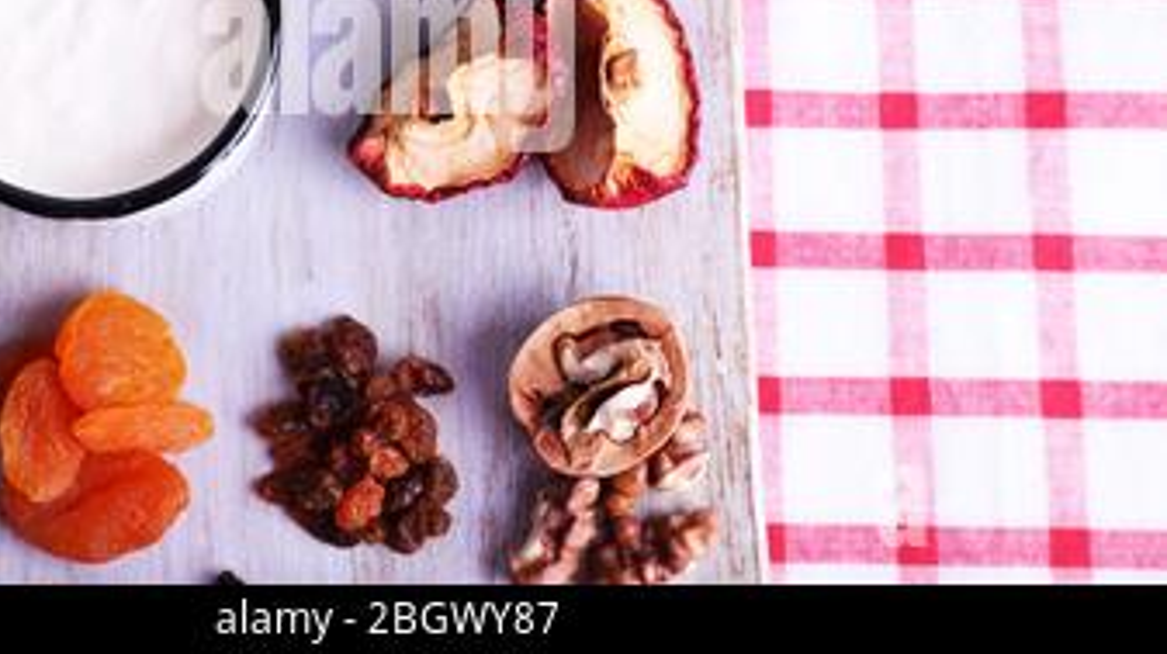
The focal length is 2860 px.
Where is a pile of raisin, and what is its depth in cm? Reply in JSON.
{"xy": [358, 444], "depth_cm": 60.9}
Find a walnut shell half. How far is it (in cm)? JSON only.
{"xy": [566, 396], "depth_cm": 61.1}
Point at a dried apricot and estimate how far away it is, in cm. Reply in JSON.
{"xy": [102, 510], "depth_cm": 60.9}
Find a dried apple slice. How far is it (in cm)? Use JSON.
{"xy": [621, 88], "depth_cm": 59.7}
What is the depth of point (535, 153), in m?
0.617
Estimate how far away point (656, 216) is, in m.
0.622
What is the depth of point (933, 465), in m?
0.656
